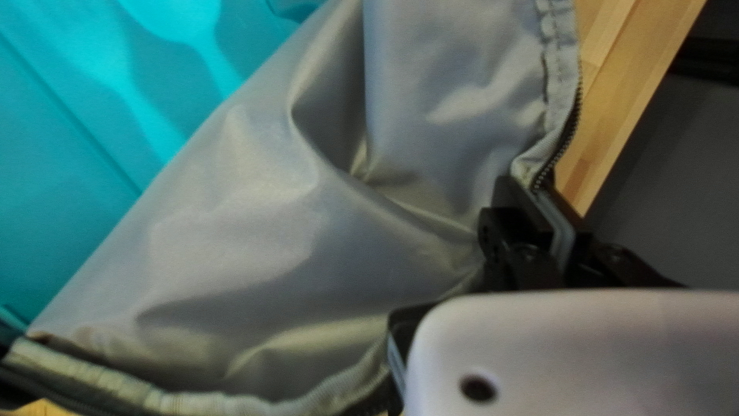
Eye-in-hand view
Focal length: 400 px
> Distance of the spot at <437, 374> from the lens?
73mm.
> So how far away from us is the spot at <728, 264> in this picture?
387mm.
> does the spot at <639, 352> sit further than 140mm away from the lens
No.
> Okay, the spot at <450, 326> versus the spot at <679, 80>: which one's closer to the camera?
The spot at <450, 326>.
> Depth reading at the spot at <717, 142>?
411mm.
